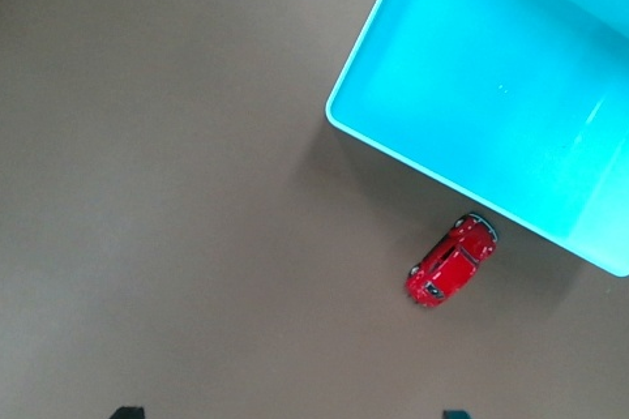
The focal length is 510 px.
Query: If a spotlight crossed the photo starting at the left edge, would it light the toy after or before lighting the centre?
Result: after
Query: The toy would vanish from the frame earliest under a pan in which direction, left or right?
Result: left
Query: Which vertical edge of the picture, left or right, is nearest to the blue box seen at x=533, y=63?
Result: right
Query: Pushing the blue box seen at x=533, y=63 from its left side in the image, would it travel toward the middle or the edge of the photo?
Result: the edge
